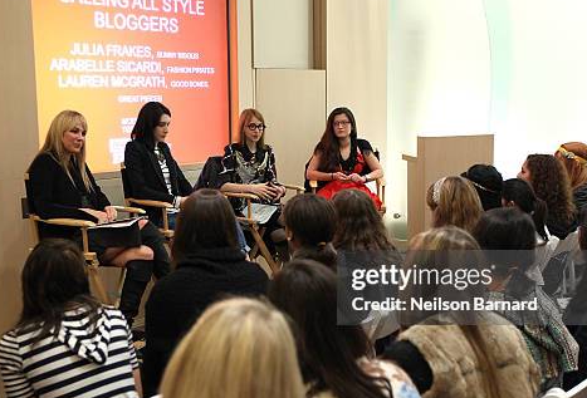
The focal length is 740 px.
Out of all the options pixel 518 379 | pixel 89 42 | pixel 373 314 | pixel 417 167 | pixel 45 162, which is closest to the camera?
pixel 518 379

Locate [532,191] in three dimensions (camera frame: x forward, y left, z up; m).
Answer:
(3.68, -1.17, 0.04)

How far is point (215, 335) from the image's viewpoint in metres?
1.14

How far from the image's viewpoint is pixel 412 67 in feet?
25.8

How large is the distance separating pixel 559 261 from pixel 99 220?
99.4 inches

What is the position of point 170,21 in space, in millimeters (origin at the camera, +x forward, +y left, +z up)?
(5456, 908, 1306)

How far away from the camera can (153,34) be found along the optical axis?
5335 millimetres

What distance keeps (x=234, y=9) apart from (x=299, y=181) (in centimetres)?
164

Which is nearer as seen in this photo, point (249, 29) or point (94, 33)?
point (94, 33)

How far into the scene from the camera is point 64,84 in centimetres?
482

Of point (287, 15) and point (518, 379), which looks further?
point (287, 15)

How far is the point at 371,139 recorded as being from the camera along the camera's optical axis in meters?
7.38

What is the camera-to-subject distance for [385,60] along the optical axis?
7.42 metres

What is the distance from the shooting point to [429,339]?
72.9 inches

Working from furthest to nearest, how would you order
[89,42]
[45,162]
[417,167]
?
1. [417,167]
2. [89,42]
3. [45,162]

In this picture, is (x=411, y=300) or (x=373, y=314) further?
(x=373, y=314)

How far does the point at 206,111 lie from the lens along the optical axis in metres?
5.86

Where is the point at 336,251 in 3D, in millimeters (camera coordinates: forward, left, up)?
(3082, -176, -218)

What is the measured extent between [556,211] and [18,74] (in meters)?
3.09

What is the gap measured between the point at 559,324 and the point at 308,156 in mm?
4434

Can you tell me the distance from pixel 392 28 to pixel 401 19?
0.13m

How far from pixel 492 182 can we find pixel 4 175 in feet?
8.97

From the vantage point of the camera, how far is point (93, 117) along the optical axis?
5027 millimetres
